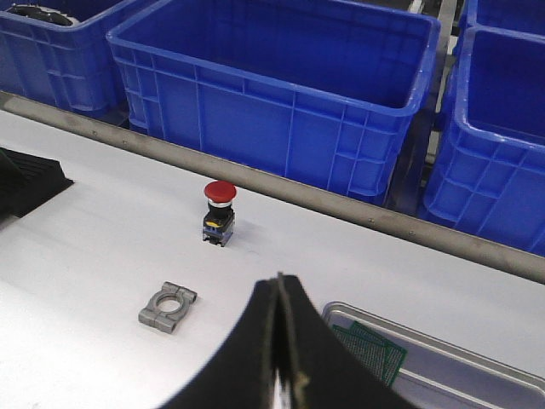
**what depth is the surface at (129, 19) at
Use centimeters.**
62.1cm

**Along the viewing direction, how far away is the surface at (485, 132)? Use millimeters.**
467mm

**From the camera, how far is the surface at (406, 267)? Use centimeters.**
53.6cm

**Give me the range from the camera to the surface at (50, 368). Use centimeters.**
37.8cm

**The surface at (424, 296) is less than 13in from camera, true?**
no

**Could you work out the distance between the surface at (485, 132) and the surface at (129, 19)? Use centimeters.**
50.7cm

